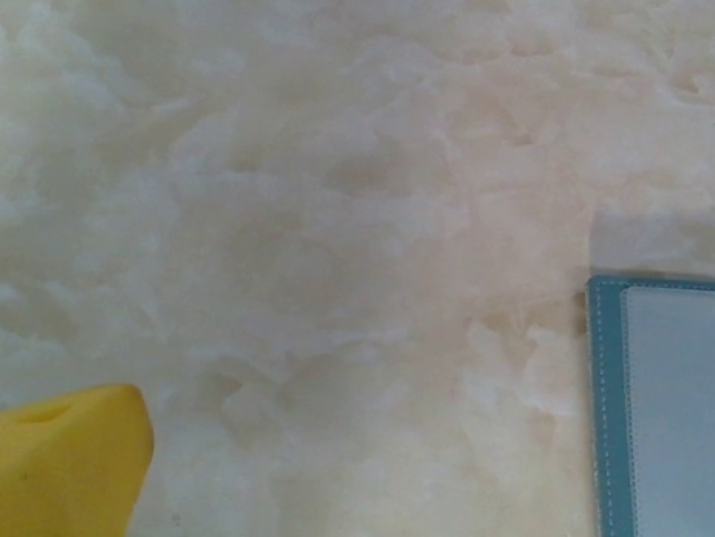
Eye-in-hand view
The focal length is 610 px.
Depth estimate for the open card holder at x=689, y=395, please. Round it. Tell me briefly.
21 centimeters, roughly.
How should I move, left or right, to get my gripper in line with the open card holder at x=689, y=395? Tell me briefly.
The answer is right.
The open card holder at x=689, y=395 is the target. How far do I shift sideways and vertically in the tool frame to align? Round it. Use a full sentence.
It's 8 centimeters right and 8 centimeters down in the gripper's frame.
